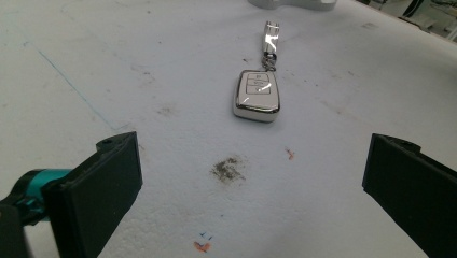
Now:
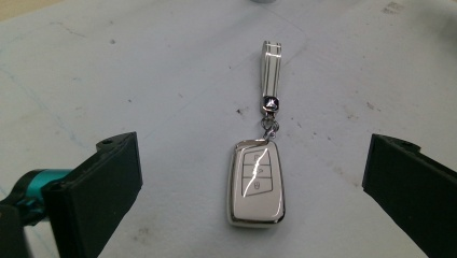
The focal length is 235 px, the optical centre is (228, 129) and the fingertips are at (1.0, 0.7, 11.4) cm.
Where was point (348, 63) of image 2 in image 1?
[333, 49]
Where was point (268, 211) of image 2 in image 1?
[267, 104]
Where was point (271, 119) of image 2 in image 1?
[270, 64]
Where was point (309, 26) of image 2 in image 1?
[302, 25]
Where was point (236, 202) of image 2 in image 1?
[241, 97]
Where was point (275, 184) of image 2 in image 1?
[272, 91]
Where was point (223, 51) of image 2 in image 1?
[233, 28]
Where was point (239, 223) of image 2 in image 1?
[243, 111]
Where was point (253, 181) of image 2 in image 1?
[255, 87]
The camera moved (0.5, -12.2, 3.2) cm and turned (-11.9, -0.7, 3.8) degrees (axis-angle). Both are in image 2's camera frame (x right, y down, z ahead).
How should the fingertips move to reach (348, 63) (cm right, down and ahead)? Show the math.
In image 1: (333, 49)
Lens distortion: small
Corrected for the turn = (333, 49) rotated by (11.9, 0.7, -3.8) degrees = (340, -19)
Parallax in y = -19 - 63 = -82 px
Pixels from centre = -19 - 129 = -148 px
Depth = (focal length * move down - pixels from centre * move ahead) / parallax = (235 * (-12.2) - (-148) * 3.2) / (-82) = (-2867 - (-473.6)) / (-82) = -2393.4 / (-82) = 29.2 cm
Right of the camera = (x - centre x) * depth / focal length = (348 - 228) * 29.2 / 235 = 14.9 cm
Down from the camera = (y - centre y) * depth / focal length = (63 - 129) * 29.2 / 235 = -8.2 cm
Offset = (right, down, depth) - fingertips = (14.9, -8.2, 29.2) - (1.0, 0.7, 11.4) = (13.9, -8.9, 17.8) cm
Would closing now pinch that exact spot? no
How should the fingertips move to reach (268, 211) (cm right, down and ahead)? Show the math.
In image 1: (267, 104)
Lens distortion: small
Corrected for the turn = (267, 104) rotated by (11.9, 0.7, -3.8) degrees = (268, 50)
Parallax in y = 50 - 211 = -161 px
Pixels from centre = 50 - 129 = -79 px
Depth = (focal length * move down - pixels from centre * move ahead) / parallax = (235 * (-12.2) - (-79) * 3.2) / (-161) = (-2867 - (-252.8)) / (-161) = -2614.2 / (-161) = 16.2 cm
Right of the camera = (x - centre x) * depth / focal length = (268 - 228) * 16.2 / 235 = 2.8 cm
Down from the camera = (y - centre y) * depth / focal length = (211 - 129) * 16.2 / 235 = 5.7 cm
Offset = (right, down, depth) - fingertips = (2.8, 5.7, 16.2) - (1.0, 0.7, 11.4) = (1.8, 5.0, 4.8) cm
Would closing now pinch that exact spot? no
